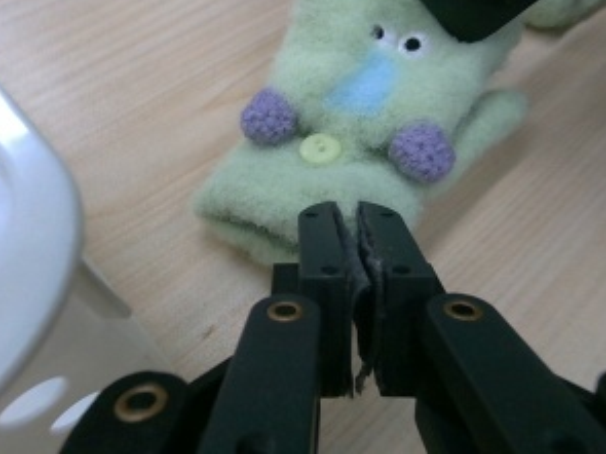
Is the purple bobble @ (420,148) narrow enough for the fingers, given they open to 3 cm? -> yes
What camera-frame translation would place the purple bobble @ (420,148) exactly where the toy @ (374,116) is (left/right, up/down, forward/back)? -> left 0.9 cm, then up 0.9 cm, then forward 0.8 cm
